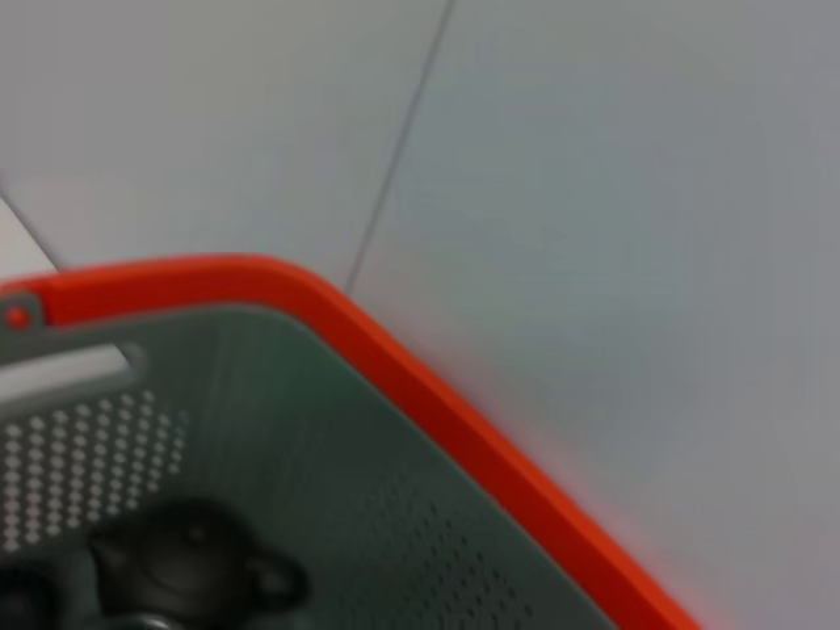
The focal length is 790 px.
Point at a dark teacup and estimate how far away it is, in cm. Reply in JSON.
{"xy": [185, 566], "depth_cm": 39.9}
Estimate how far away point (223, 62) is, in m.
0.414
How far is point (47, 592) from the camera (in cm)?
39.2
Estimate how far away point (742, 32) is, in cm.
24.5
